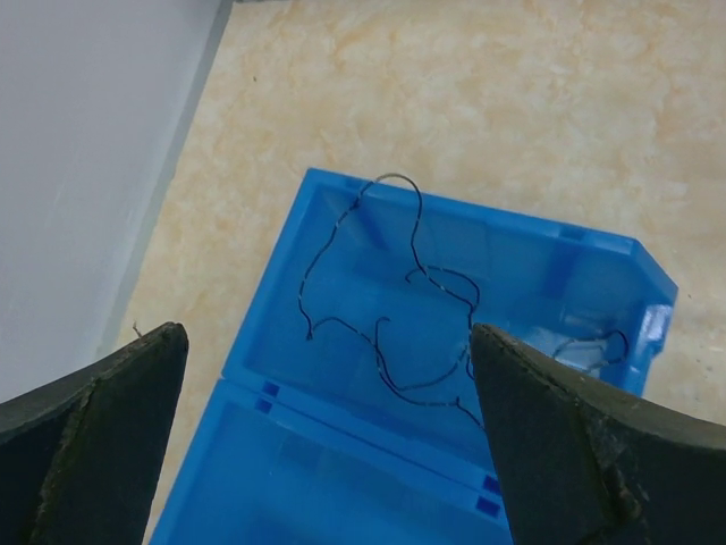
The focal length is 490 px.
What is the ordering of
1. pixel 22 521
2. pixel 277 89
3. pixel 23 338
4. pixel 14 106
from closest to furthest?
pixel 22 521 < pixel 14 106 < pixel 23 338 < pixel 277 89

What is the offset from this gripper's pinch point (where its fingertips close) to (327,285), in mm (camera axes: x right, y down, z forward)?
(-17, -9, 234)

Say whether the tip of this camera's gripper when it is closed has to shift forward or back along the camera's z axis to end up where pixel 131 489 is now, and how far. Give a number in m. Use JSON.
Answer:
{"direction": "back", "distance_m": 0.042}

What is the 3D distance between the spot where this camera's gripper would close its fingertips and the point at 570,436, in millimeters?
76

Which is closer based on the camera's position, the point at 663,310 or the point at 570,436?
the point at 570,436

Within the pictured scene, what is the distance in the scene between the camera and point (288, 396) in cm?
29.0

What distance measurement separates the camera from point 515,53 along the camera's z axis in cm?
45.3

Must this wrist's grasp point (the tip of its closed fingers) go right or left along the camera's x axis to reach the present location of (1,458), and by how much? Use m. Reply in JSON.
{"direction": "left", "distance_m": 0.038}

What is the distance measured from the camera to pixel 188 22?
1.818ft

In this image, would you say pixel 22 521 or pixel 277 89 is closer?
pixel 22 521

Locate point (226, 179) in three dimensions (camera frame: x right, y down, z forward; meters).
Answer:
(-0.141, -0.095, 0.493)

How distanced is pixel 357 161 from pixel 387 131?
40mm

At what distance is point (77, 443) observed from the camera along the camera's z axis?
8.3 centimetres

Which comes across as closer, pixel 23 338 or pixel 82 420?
pixel 82 420

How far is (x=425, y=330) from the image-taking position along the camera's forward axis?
392mm

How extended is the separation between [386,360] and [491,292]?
3.84 inches

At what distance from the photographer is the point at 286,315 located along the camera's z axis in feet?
1.108

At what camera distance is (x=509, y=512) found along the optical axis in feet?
0.393

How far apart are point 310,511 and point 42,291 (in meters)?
0.305

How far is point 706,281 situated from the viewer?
35.8 cm

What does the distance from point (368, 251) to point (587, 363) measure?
18.3 cm

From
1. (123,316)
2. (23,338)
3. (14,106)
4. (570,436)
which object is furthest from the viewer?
(123,316)

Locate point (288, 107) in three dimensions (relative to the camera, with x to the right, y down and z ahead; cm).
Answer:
(-7.8, -17.0, 50.2)

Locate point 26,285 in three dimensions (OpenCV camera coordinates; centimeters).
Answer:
(-29.6, 1.2, 40.7)

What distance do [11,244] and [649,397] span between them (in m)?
0.504

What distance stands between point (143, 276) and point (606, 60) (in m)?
0.470

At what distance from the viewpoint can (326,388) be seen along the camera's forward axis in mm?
389
